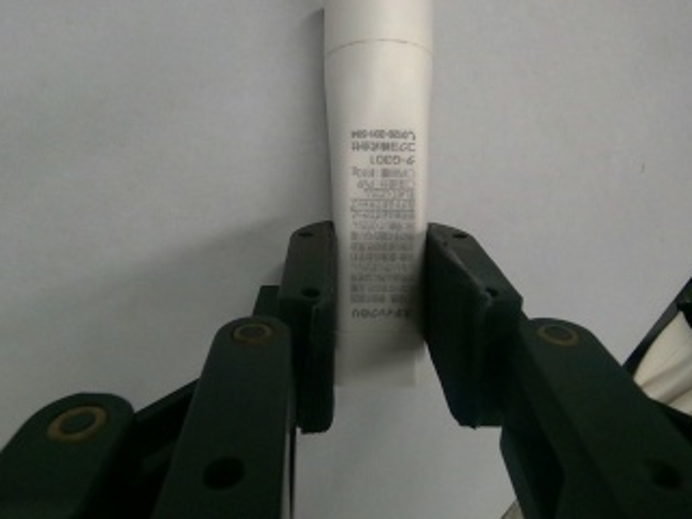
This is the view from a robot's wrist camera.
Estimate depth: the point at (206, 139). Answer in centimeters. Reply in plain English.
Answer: The camera is 10.1 centimeters from the point at (206, 139).
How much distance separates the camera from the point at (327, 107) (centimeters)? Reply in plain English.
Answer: It's 10.8 centimeters away.
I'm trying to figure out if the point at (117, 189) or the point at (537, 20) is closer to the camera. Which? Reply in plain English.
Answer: The point at (117, 189) is closer to the camera.
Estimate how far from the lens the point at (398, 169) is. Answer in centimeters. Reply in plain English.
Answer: I'd say 9.5 centimeters.
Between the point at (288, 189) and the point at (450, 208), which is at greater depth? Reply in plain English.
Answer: The point at (450, 208) lies farther out.
